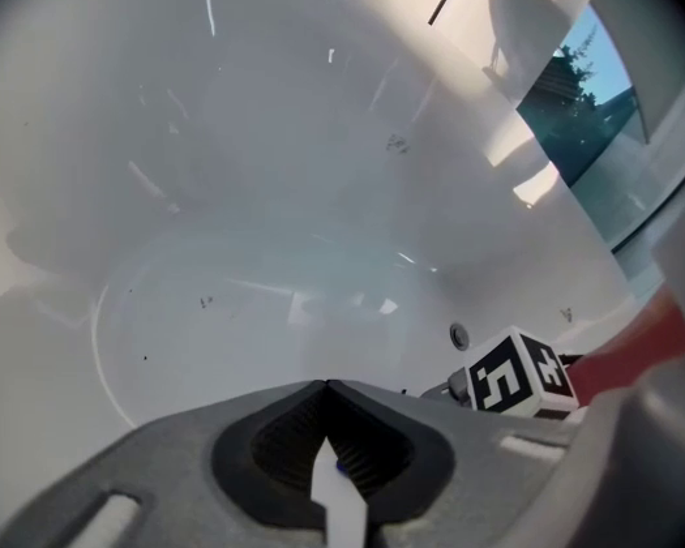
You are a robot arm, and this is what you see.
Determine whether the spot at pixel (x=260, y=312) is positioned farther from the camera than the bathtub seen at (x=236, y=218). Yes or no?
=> no
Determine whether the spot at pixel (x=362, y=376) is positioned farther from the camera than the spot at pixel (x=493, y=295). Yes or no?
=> no
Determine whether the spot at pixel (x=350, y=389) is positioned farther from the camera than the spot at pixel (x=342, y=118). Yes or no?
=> no
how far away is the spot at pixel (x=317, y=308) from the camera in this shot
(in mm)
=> ~317 mm
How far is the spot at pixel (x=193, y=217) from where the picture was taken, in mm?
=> ~272 mm
